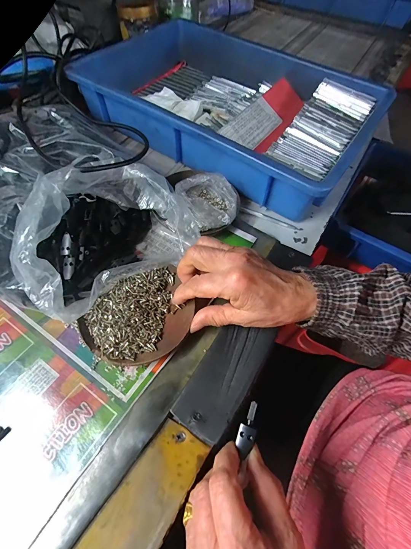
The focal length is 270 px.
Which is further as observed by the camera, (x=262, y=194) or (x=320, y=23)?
(x=320, y=23)

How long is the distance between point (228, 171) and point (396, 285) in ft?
0.79

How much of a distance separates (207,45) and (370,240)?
488mm

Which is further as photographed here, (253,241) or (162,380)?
(253,241)

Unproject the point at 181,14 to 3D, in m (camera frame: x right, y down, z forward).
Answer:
(-0.048, -0.520, 0.551)

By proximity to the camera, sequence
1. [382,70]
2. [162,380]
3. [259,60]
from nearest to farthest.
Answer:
[162,380]
[259,60]
[382,70]

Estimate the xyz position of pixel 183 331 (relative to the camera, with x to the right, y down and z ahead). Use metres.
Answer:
(-0.022, 0.057, 0.274)

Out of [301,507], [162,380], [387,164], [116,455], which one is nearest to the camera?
[116,455]

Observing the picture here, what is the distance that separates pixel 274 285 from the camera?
24.3 centimetres

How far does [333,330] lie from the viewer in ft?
0.88

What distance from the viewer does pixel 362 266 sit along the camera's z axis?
0.52 meters

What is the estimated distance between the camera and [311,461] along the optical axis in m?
0.33

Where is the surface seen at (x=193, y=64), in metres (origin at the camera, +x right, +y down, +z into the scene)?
(-0.026, -0.452, 0.592)

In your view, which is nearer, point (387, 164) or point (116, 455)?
point (116, 455)

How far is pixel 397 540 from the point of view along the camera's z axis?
19.8cm

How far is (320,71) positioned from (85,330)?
1.760ft

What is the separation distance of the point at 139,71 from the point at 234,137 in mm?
277

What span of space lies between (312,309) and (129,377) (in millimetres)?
182

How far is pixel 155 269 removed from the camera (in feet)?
0.99

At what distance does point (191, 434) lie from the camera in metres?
0.24

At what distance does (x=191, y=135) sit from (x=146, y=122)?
3.52 inches

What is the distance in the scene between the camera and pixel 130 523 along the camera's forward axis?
205 millimetres

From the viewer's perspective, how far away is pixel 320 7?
2.707 ft
